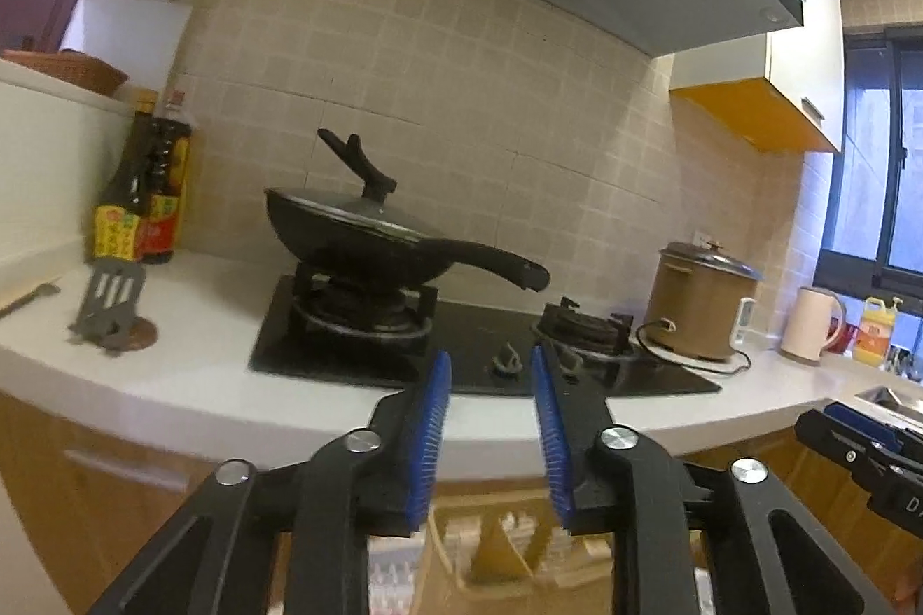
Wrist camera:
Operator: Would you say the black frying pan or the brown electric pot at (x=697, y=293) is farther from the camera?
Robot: The brown electric pot
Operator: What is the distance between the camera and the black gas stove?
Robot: About 53.5 cm
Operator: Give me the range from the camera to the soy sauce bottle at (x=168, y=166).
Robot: About 56.6 cm
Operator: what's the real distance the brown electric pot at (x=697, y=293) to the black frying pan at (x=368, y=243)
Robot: About 73.8 cm
